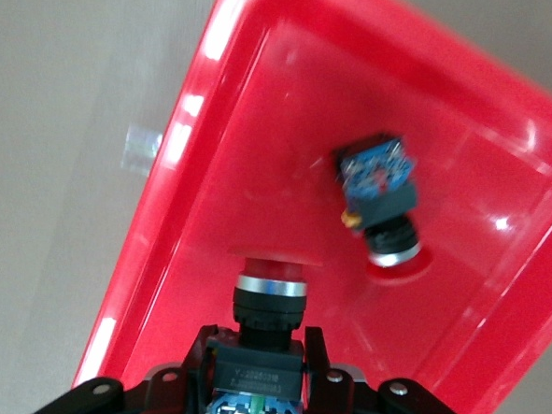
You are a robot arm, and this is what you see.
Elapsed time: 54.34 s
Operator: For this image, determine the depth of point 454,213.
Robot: about 22.0 cm
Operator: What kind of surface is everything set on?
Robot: The red tray sits on a plain, smooth grey surface.
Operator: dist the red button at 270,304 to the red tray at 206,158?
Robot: about 9.2 cm
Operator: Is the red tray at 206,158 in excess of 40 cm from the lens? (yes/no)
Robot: no
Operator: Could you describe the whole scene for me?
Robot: A black gripper at the bottom edge holds a dark switch-like part with a silver ring and a red end over a shiny red tray. A similar part with a blue section lies inside the tray. The tray rests on a plain grey surface.
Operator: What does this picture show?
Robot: It shows a black gripper holding a small switch-like part above a red tray, with another similar part lying in the tray.
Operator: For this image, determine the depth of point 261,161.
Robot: about 20.0 cm
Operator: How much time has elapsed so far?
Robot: 54.34 seconds
